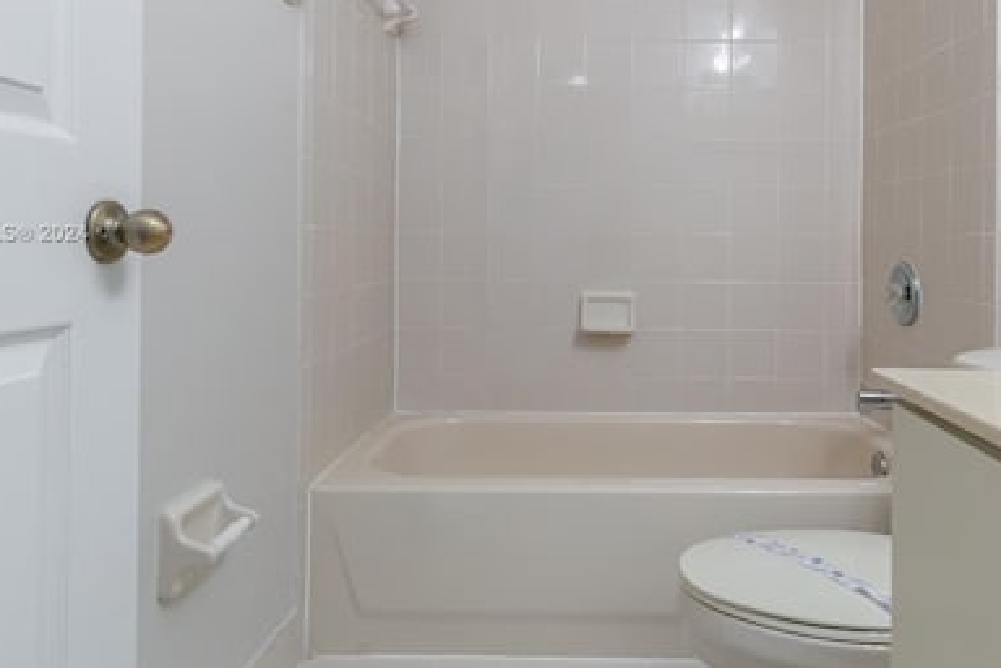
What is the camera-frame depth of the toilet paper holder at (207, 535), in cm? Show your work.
Opposite edges: (248, 507), (160, 605)
True size across the line of sight ≈ 19.5 cm
Apparent size = √((248 - 160)² + (605 - 507)²) = 132 px
Focal length ≈ 740 px
Distance = focal length · true size / apparent size = 740 · 19.5 / 132 = 109.3 cm
